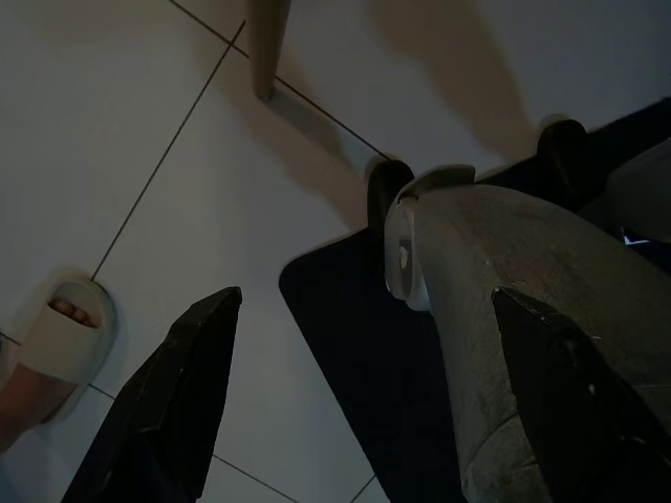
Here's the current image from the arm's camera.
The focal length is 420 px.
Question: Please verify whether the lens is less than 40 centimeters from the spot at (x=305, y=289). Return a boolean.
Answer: false

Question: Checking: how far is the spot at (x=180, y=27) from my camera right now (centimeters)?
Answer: Looks like 55.8 centimeters.

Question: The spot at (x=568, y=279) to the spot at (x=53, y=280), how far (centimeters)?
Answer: I get 68.2 centimeters.

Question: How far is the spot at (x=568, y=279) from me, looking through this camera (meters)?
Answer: It's about 0.133 meters away.

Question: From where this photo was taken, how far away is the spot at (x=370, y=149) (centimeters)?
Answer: 59.8 centimeters or so.

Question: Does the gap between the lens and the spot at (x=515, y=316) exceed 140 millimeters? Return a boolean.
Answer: false

